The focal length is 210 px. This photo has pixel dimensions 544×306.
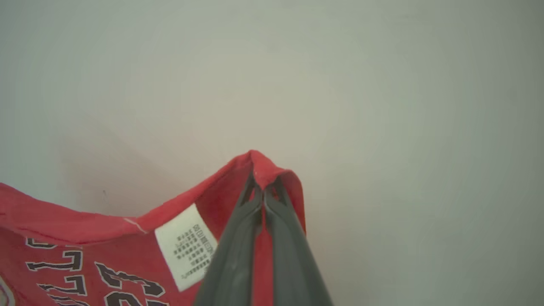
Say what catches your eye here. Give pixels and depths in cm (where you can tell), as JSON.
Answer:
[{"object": "plain matt pale backdrop", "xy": [382, 85], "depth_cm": 22.4}, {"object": "care label", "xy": [187, 246]}, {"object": "garment", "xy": [85, 221]}]

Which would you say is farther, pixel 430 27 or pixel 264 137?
pixel 264 137

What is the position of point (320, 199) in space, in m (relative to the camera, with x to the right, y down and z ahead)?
(0.063, 0.041, 0.275)

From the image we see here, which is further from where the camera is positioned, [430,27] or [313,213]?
[313,213]

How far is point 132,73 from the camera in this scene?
29.3 centimetres

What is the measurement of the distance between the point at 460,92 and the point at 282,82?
0.186 m

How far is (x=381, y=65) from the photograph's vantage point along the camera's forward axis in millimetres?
216

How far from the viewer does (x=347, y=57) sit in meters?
0.223

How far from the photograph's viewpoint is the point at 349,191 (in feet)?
0.854

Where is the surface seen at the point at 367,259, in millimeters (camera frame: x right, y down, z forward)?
(131, 125, 284)

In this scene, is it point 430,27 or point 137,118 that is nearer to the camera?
point 430,27

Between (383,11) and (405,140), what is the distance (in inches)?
5.12

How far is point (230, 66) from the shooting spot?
0.262 meters

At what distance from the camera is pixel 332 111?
0.247 meters

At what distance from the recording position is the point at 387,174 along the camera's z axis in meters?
0.240

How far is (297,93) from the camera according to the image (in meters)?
0.252

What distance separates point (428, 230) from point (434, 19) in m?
0.220

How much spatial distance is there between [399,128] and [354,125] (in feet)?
0.160
